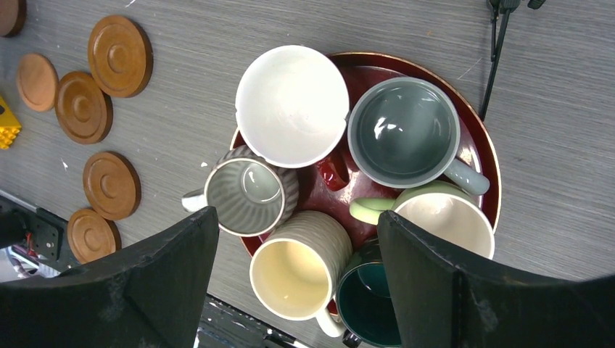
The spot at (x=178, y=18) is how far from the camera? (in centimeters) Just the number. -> 40.5
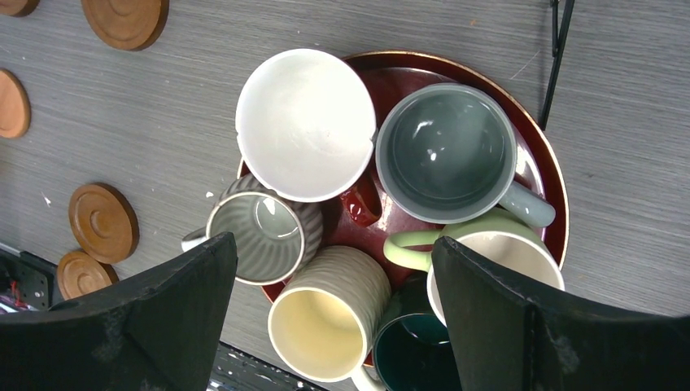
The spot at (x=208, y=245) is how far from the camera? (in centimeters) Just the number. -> 12.4
